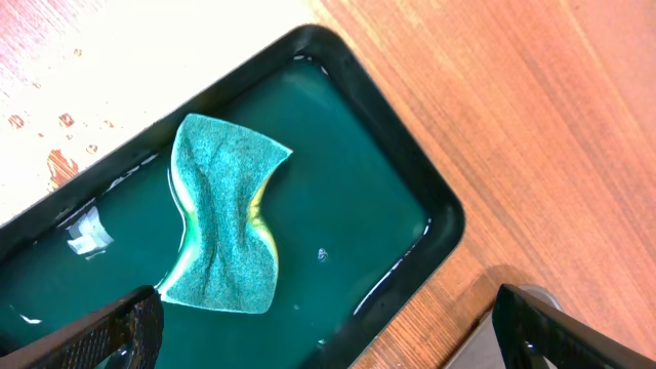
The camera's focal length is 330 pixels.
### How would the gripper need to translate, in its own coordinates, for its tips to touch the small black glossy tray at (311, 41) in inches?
left: 0.5, up: 2.4, forward: 7.1

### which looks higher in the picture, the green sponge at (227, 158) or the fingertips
the green sponge at (227, 158)

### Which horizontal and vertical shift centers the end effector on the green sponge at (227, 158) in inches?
left: 2.3, up: 0.0

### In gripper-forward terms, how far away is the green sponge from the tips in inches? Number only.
4.4

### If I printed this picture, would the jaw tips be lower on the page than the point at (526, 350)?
no

